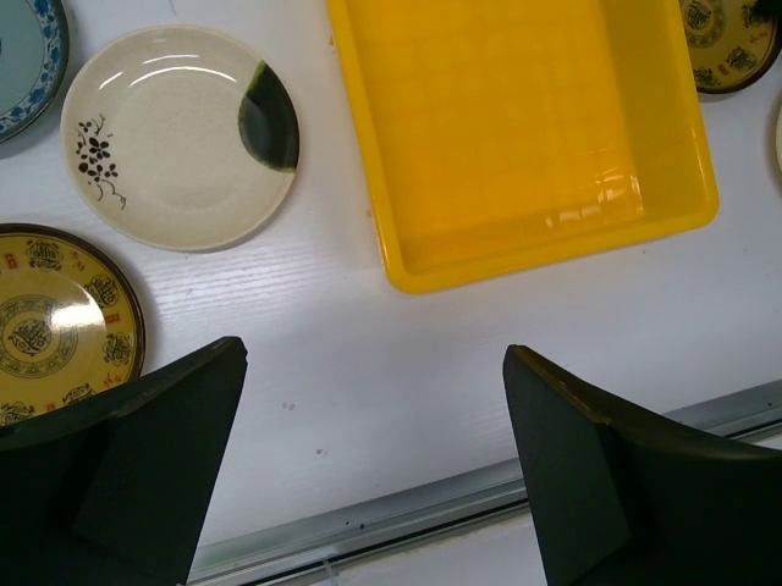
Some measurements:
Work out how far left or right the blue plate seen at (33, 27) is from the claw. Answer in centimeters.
left: 23.1 cm
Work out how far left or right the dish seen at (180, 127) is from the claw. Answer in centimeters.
left: 14.3 cm
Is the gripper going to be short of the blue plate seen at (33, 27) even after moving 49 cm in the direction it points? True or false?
false
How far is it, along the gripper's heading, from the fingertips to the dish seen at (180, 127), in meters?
0.219 m
